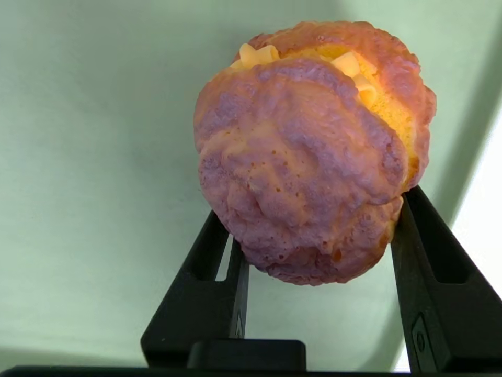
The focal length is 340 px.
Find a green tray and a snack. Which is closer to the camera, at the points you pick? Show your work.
Green tray: at (81, 74), depth ≈ 13.7 cm
Snack: at (313, 114), depth ≈ 8.2 cm
Compare the depths: 8.2 < 13.7
Closer: snack
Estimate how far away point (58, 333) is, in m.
0.179
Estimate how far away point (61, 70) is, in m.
0.136
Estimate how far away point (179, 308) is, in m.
0.081
